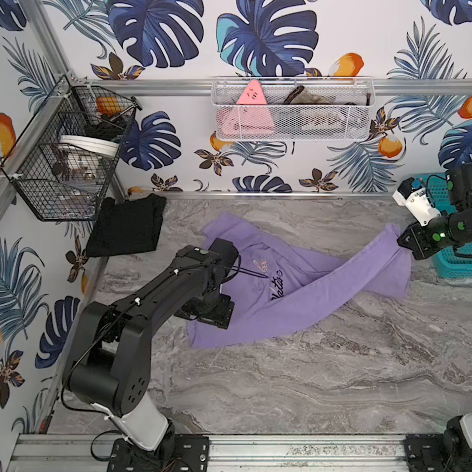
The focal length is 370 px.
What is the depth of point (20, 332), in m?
0.793
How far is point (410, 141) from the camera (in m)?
1.115
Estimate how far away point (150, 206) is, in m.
1.168
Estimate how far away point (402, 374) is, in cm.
87.3
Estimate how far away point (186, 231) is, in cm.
114.8
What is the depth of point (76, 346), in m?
0.476
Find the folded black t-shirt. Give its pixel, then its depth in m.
(128, 226), 1.096 m
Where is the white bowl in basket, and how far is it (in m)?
(96, 147), 0.813 m
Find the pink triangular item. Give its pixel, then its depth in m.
(251, 116), 0.883 m
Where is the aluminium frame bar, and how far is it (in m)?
(301, 87), 0.916 m
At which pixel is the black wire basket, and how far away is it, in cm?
(61, 168), 94.5 cm
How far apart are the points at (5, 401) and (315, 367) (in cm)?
65.4
